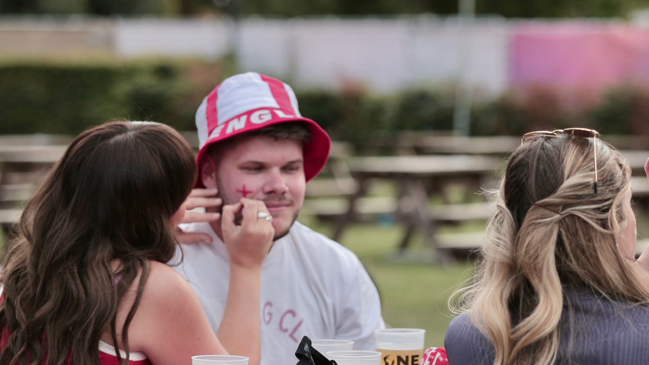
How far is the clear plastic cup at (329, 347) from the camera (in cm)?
560.9
